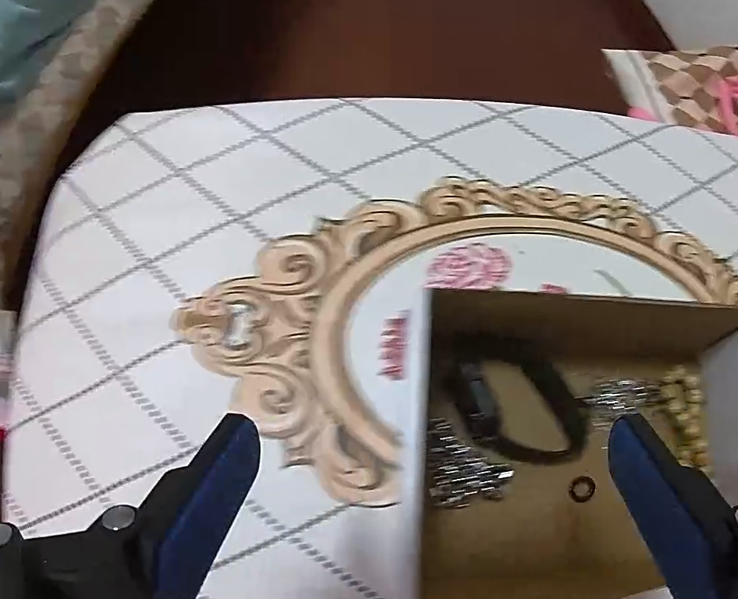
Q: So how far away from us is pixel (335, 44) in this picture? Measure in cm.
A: ~102.7 centimeters
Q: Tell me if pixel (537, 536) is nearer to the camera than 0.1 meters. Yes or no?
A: no
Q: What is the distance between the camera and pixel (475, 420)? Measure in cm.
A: ~20.9 centimeters
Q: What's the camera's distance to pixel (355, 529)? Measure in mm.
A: ~210 millimeters
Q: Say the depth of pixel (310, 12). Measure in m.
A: ~1.085 meters
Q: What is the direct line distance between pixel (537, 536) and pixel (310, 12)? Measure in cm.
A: ~125.5 centimeters
